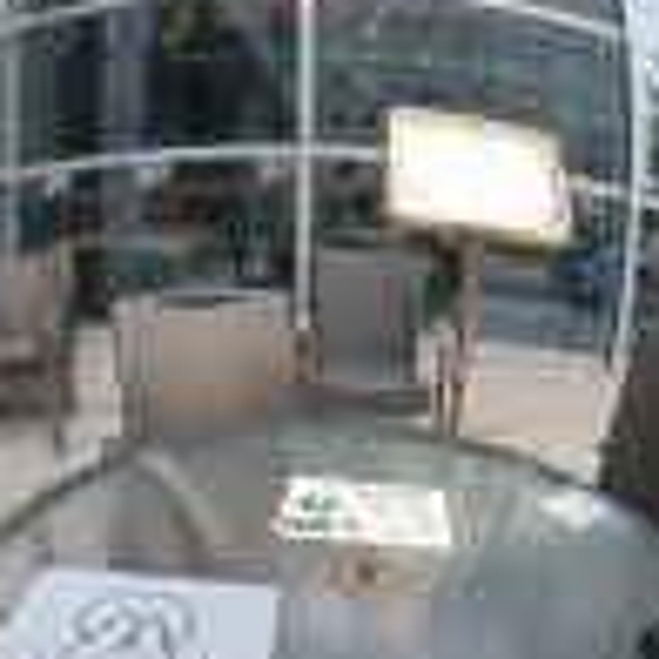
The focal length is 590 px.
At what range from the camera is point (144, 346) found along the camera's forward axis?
60.92 inches

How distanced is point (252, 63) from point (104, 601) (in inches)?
119.89

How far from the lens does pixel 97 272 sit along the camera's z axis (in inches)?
132.13

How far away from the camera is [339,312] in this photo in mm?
2809

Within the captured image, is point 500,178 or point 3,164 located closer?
point 500,178

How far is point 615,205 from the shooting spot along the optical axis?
120.83 inches

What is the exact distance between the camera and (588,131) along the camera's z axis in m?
2.916

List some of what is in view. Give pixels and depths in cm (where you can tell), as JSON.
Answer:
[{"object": "stand", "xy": [480, 184], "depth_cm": 132.9}, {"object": "tall glass-fronted building", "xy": [326, 10]}, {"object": "smaller printed card", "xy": [366, 521], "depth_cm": 71.1}]

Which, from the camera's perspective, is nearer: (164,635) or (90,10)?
(164,635)

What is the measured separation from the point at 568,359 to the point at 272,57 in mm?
2327

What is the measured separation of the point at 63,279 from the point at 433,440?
2.570 m

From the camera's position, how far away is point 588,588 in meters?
0.587

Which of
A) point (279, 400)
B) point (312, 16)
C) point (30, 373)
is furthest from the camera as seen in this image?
point (312, 16)

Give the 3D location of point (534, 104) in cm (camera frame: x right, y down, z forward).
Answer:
(111.6, -129.7, 291.5)

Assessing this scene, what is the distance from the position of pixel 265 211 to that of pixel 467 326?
78.85 inches

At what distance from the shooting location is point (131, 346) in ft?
5.026

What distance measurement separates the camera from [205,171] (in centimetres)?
318.3

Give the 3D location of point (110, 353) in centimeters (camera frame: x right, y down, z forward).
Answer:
(-123.5, 9.4, 321.3)
